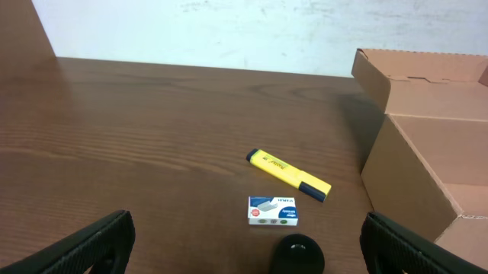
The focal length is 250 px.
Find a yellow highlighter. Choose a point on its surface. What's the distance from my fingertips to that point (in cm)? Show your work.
Where the fingertips would meet: at (243, 224), depth: about 9.5 cm
Yellow highlighter: at (307, 183), depth: about 30.3 cm
Forward = object depth - fingertip depth = 30.3 - 9.5 = 20.8 cm
Right of the fingertips: about 7.6 cm
Down from the fingertips: about 2.2 cm
Straight-line distance = sqrt(forward^2 + right^2 + down^2) = sqrt(20.8^2 + 7.6^2 + 2.2^2) = 22.3 cm
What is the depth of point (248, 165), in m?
0.345
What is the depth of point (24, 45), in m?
0.560
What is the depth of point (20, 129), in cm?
39.3
